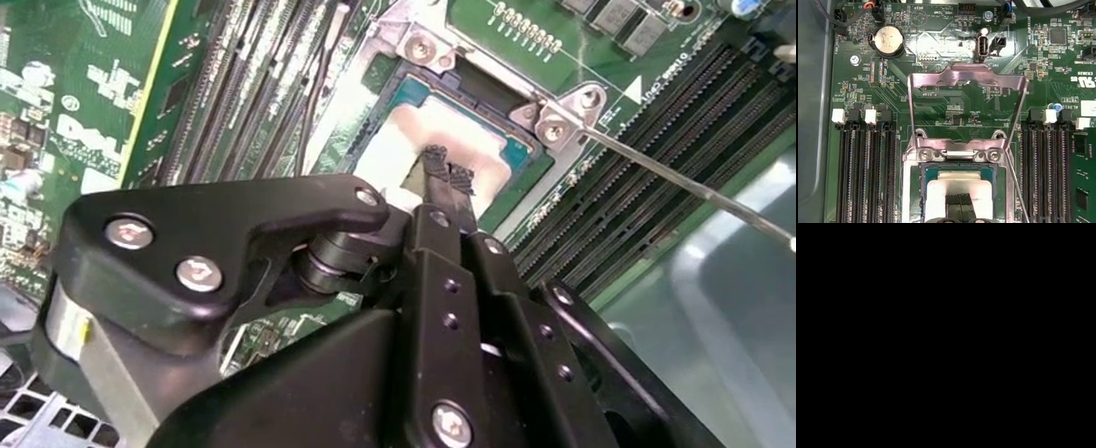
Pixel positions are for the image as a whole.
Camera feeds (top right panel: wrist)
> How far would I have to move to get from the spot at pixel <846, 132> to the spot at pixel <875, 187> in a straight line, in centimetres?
4.2
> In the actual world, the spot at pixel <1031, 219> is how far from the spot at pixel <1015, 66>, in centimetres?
10.6
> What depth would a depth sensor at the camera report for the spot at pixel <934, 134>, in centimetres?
17.2
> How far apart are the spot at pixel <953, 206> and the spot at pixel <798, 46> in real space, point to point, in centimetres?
12.6
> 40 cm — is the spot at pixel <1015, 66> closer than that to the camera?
Yes.
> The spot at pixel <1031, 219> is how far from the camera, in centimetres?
16.9
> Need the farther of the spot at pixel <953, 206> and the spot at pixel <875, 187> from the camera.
spot at pixel <875, 187>
